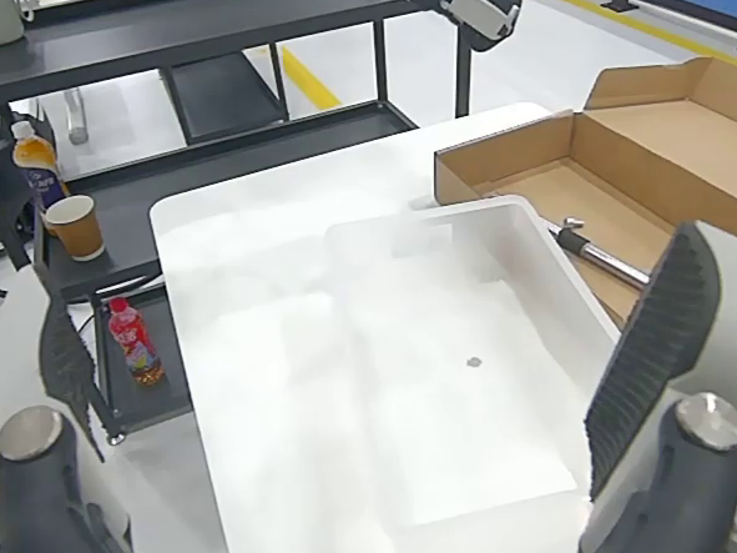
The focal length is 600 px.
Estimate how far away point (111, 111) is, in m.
2.52
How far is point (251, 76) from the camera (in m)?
2.33
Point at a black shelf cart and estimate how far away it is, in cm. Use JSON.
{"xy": [161, 33], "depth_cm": 95.7}
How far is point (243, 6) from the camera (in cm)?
103.9
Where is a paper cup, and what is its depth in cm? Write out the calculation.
Pixel: (74, 230)
Opposite edges: (63, 198), (81, 259)
Size in pixels = sqrt((81 - 63)^2 + (259 - 198)^2) = 64 px
Actual size ≈ 11.7 cm
Depth = focal length * actual size / size in pixels = 600 * 11.7 / 64 = 109.7 cm
